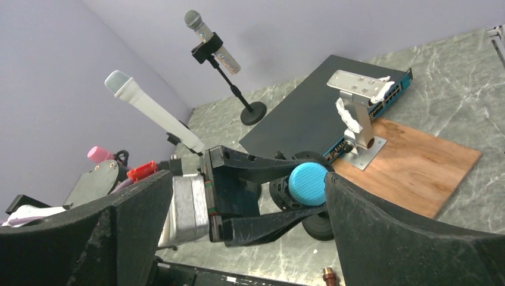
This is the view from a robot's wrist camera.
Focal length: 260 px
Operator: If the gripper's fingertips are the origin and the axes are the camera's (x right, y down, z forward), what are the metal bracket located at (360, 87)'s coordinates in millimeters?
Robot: (183, -111, 291)
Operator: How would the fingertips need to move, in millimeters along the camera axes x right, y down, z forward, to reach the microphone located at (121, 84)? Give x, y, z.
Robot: (-251, -126, 337)
